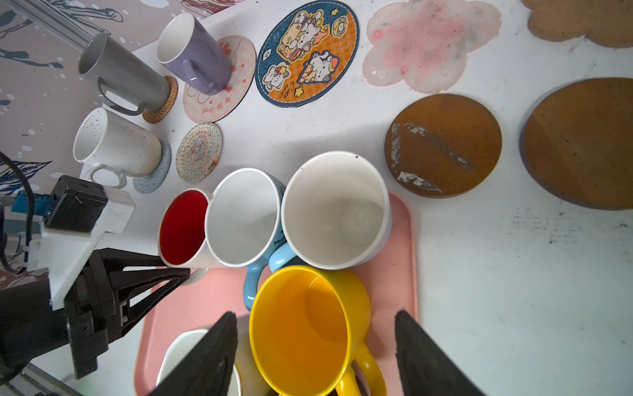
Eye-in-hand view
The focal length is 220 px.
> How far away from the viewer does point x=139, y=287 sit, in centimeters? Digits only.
22.1
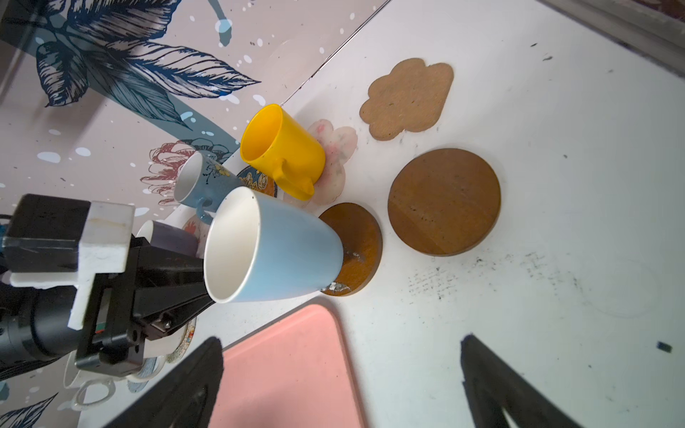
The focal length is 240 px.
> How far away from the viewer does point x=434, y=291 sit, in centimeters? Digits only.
23.1
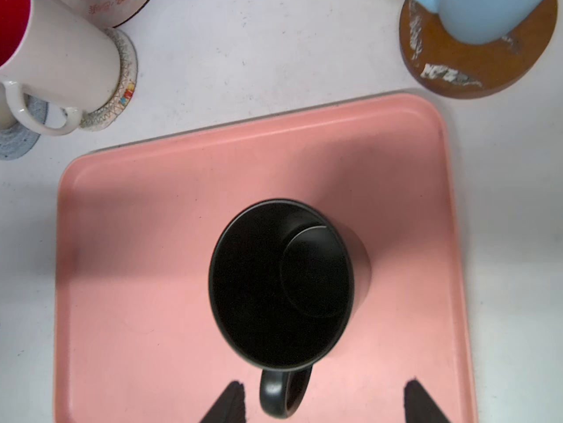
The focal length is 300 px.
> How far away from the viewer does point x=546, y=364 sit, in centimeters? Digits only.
17.5
